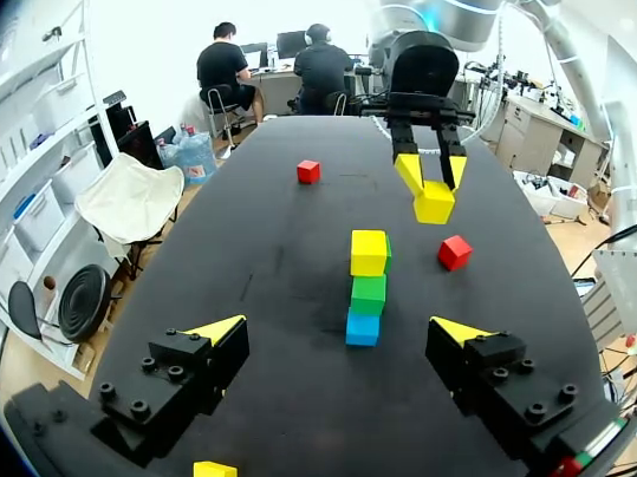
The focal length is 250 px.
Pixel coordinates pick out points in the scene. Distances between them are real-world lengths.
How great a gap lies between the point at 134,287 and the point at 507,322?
512 mm

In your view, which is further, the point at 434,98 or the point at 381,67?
the point at 381,67

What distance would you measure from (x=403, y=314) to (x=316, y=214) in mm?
203

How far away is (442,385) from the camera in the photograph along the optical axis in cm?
19.2

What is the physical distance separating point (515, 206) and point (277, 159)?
51.4 cm

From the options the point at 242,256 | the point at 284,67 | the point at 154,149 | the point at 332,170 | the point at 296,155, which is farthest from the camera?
the point at 284,67

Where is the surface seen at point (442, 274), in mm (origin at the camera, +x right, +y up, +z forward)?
(157, -47, 288)

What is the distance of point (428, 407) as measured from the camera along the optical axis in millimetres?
179

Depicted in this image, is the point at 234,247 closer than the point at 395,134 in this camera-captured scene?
No

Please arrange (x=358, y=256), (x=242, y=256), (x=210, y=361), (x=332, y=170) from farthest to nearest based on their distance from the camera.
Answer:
(x=332, y=170)
(x=242, y=256)
(x=358, y=256)
(x=210, y=361)

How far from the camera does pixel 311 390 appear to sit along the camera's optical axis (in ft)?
0.678

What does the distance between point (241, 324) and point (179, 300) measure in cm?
24.0

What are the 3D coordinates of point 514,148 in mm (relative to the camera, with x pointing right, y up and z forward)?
(1537, 708, 1414)

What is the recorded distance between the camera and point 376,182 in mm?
439

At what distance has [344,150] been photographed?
537mm

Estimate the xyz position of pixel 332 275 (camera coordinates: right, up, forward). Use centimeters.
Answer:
(1.7, -4.6, 30.3)

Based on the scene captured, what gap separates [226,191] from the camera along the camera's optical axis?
44.9 centimetres

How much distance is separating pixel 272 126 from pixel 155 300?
1.945 feet

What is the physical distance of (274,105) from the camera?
8.235 feet

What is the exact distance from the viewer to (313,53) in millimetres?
1534

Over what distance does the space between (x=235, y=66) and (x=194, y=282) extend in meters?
2.179

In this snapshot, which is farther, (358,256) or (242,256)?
(242,256)

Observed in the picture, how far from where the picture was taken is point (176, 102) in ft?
6.533
